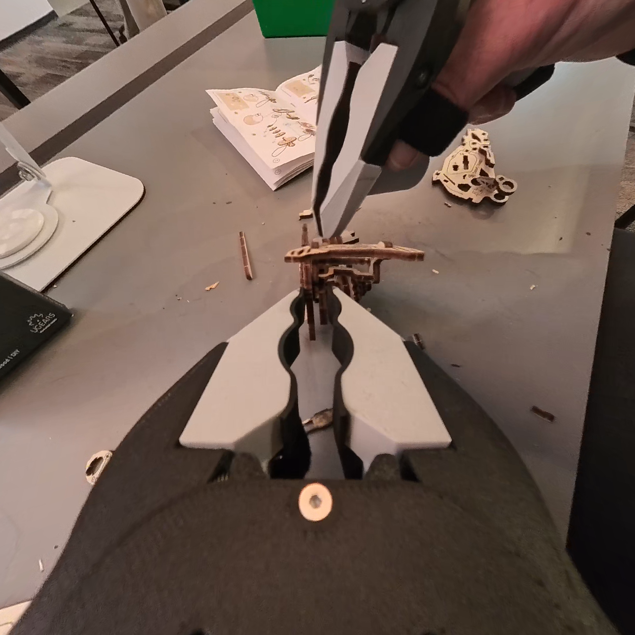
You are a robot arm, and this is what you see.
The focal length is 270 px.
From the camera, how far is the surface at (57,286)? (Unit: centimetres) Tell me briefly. The depth is 23.3 cm.
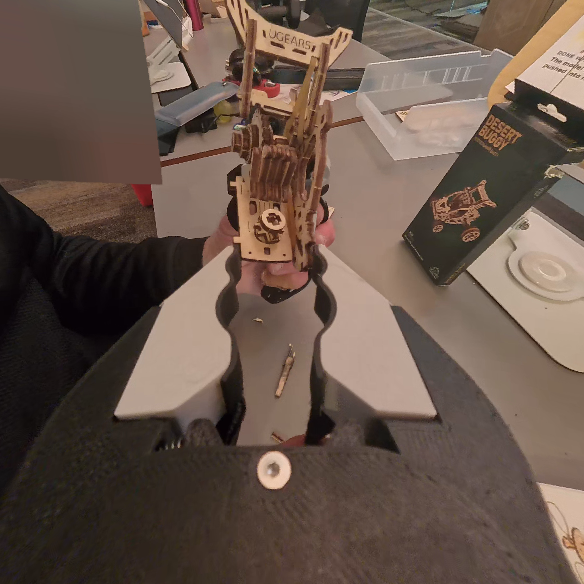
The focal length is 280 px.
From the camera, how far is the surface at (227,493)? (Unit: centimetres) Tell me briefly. The depth is 4.8 cm.
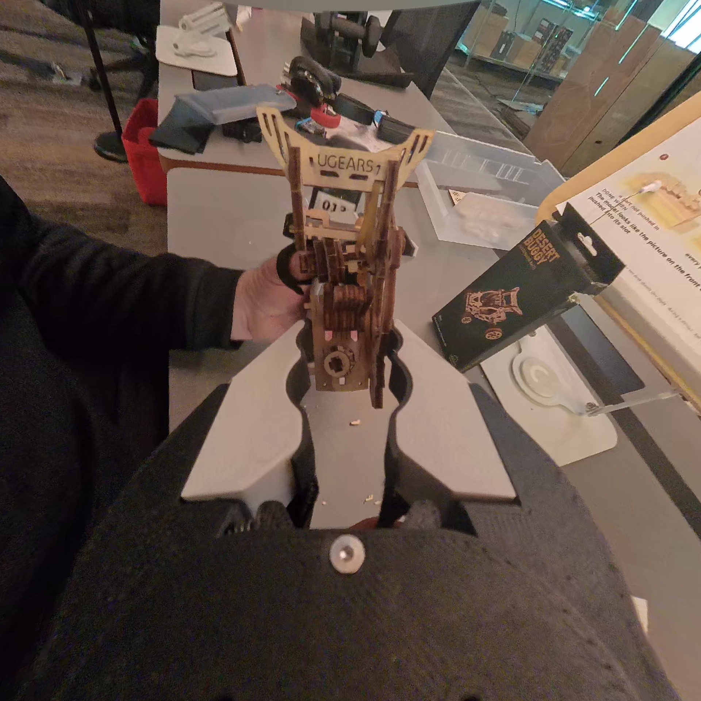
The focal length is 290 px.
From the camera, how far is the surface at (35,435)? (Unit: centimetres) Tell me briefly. The depth is 18.4 cm.
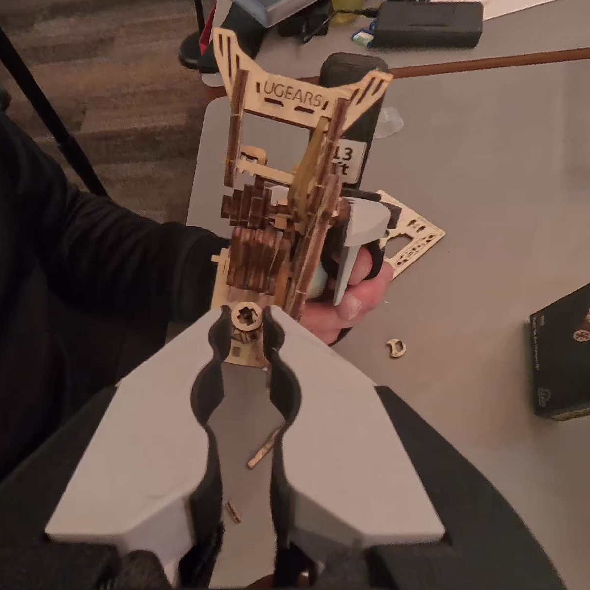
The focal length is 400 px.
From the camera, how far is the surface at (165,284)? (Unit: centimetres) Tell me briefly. The depth is 35.6 cm.
